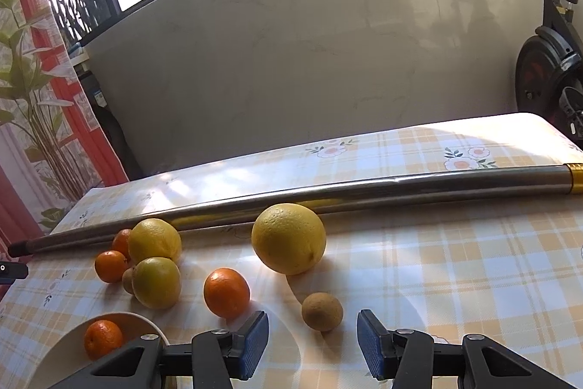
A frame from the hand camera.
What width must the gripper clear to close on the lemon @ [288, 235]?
5.7 centimeters
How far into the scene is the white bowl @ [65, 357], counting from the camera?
22.4 centimeters
